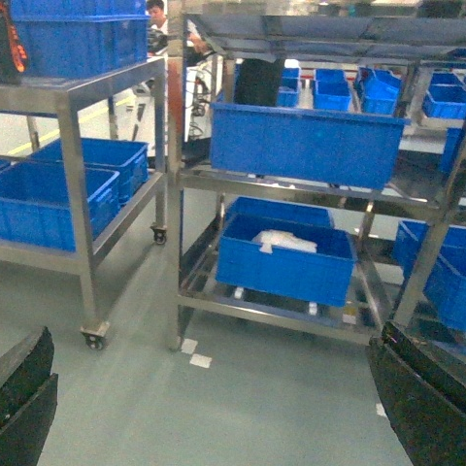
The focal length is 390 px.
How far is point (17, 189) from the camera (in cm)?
156.3
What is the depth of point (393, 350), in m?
0.093
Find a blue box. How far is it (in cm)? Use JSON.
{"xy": [21, 206], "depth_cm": 124.3}
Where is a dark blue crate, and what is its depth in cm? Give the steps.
Pixel: (316, 277)
Opposite edges: (220, 246), (352, 270)
Size in pixels = √((352 - 220)² + (270 - 246)²) = 134 px
True size ≈ 40.9 cm
Depth = focal length · true size / size in pixels = 390 · 40.9 / 134 = 119.0 cm
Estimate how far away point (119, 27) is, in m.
1.279
